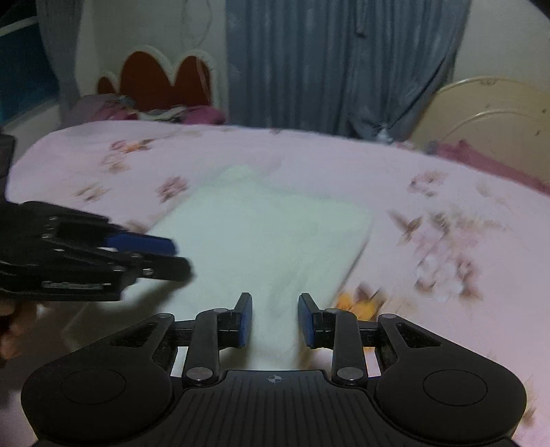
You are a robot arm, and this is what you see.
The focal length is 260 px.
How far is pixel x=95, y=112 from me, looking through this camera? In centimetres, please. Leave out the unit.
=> 138.1
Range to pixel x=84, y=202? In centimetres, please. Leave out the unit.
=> 32.3
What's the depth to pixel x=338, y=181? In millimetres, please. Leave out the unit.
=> 348
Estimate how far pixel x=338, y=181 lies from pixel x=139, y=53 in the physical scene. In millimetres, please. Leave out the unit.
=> 2089
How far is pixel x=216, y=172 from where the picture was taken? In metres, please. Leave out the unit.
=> 0.368
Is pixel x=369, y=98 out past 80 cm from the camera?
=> yes
